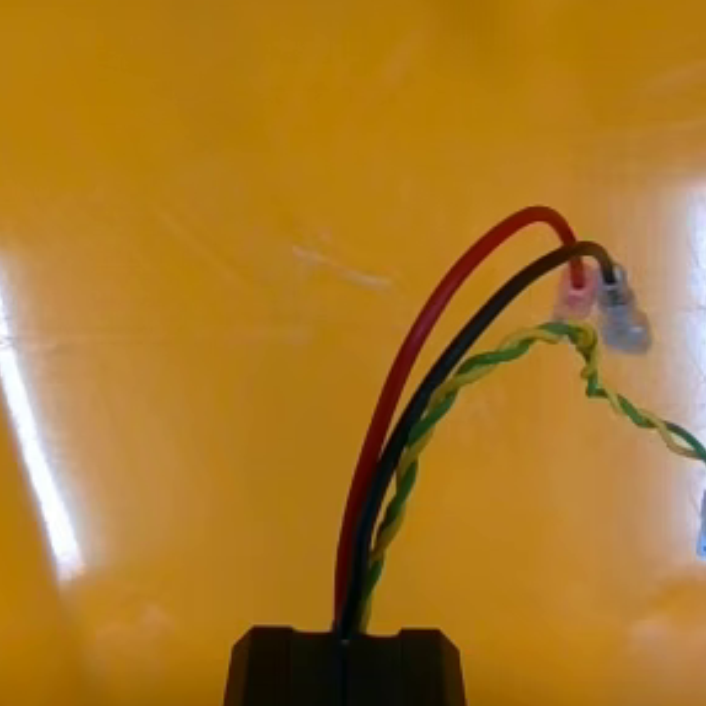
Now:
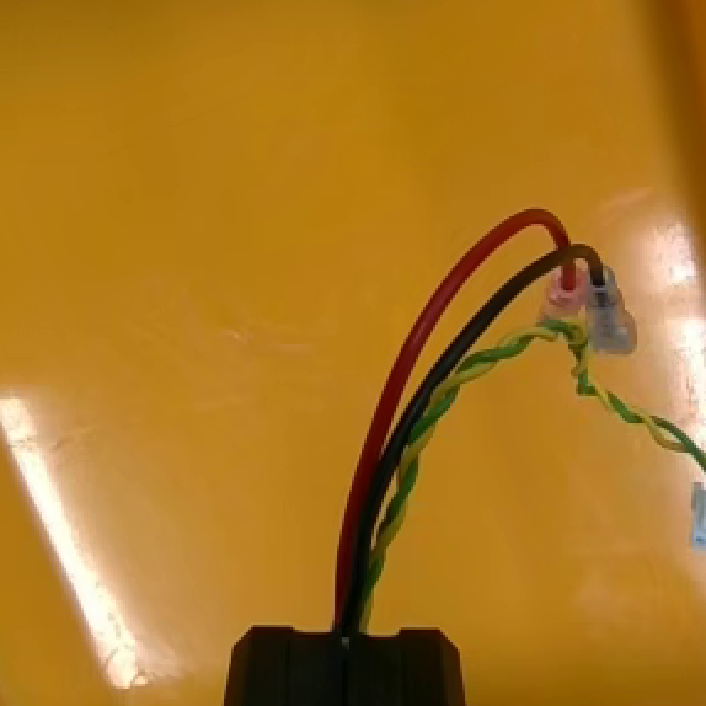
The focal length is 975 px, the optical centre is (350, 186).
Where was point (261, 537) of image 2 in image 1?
[285, 496]
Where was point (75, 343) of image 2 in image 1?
[92, 231]
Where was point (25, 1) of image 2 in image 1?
out of view
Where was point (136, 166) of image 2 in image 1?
[207, 17]
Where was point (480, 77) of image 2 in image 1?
out of view
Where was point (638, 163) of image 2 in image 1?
out of view
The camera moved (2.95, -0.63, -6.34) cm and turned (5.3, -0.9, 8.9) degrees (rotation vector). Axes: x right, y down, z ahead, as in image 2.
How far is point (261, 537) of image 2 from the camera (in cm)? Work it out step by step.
Match in image 1: (285, 496)
Lens distortion: small
Corrected for the turn = (285, 496) rotated by (-5.3, 0.9, -8.9) degrees = (356, 604)
Parallax in x = 356 − 261 = 95 px
Pixels from centre = 356 − 350 = 6 px
Depth = (focal length × move right − pixels from centre × move ahead) ÷ parallax = (975 × 2.95 − 6 × (-6.34)) ÷ 95 = (2876.25 − (-38.04)) ÷ 95 = 2914.29 ÷ 95 = 30.7 cm
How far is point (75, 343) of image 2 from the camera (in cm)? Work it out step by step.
Match in image 1: (92, 231)
Lens distortion: small
Corrected for the turn = (92, 231) rotated by (-5.3, 0.9, -8.9) degrees = (123, 360)
Parallax in x = 123 − 75 = 48 px
Pixels from centre = 123 − 350 = -227 px
Depth = (focal length × move right − pixels from centre × move ahead) ÷ parallax = (975 × 2.95 − (-227) × (-6.34)) ÷ 48 = (2876.25 − 1439.18) ÷ 48 = 1437.07 ÷ 48 = 29.9 cm
